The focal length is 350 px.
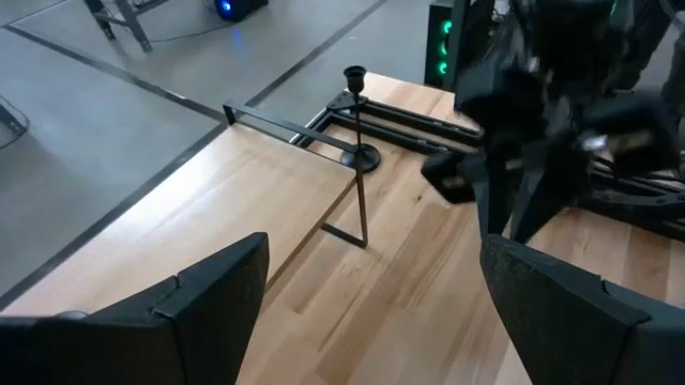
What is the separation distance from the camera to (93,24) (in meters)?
3.413

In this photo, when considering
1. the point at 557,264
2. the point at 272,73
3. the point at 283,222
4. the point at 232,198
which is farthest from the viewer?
the point at 272,73

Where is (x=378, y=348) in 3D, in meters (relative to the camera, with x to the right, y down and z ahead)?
(0.039, 0.176, 0.398)

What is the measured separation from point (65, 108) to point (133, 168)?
1049mm

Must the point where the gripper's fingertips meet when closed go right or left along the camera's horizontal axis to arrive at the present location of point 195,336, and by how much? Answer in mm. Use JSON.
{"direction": "left", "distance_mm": 38}

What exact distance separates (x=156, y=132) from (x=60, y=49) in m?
1.946

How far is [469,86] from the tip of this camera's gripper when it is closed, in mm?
221

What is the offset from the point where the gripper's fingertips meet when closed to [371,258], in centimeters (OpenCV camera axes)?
(2.7, 6.7, 36.5)

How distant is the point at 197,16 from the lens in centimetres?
326.1

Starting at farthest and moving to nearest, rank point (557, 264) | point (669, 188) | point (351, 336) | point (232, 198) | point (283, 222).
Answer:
1. point (669, 188)
2. point (351, 336)
3. point (232, 198)
4. point (283, 222)
5. point (557, 264)

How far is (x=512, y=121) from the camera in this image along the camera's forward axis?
0.285 metres

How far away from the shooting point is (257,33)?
292.4cm

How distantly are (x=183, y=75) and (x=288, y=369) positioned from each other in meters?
2.733

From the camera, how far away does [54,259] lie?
1.596 metres

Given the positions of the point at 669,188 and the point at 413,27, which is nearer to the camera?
the point at 669,188

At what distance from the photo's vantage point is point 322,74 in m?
2.408

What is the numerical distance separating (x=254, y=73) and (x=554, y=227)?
2.437 m

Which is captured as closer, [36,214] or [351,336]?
[351,336]

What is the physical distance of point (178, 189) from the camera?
0.391 m

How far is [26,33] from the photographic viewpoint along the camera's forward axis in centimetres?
343.9

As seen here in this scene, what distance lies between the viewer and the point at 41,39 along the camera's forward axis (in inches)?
131.22

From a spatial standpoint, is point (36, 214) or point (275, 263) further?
point (36, 214)

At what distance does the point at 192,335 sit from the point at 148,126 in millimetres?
2528

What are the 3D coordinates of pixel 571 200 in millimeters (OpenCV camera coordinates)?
(173, 4, 264)

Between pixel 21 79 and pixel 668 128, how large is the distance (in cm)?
393.7

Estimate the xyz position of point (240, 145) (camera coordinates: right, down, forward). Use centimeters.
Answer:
(-13.0, -6.1, 43.1)

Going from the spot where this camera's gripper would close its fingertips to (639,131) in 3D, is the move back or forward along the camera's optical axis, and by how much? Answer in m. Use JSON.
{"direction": "forward", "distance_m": 0.112}
